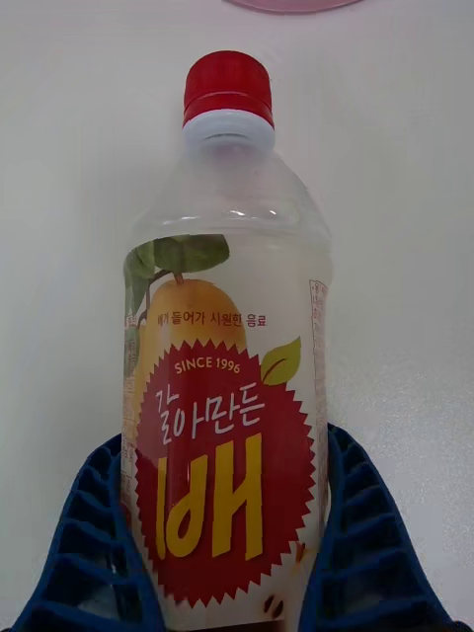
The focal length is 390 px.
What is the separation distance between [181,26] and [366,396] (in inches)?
7.93

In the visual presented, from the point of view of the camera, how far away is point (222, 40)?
191 mm

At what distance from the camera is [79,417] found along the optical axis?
16.5 cm

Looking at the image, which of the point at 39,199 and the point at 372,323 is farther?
the point at 39,199

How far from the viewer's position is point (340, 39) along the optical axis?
0.183 m

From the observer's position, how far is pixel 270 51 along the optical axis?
18.6 centimetres

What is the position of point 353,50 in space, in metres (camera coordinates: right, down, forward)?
(0.055, -0.126, 0.181)

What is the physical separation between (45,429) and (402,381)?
0.148 meters

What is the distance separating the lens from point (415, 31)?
179 millimetres

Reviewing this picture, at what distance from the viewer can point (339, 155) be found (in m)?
0.171

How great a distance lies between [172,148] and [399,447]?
0.162 meters

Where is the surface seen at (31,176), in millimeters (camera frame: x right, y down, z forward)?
(-101, -70, 190)

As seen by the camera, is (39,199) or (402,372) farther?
(39,199)

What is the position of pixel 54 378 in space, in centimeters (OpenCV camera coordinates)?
(-7.9, 2.7, 17.0)

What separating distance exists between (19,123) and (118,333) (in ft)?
0.408

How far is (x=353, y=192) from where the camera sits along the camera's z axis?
0.548 feet

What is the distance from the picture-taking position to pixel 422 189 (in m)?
0.162

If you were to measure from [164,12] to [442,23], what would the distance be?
13.6cm

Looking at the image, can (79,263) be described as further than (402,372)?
Yes

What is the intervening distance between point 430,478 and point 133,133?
0.641 feet

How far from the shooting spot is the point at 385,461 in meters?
0.141
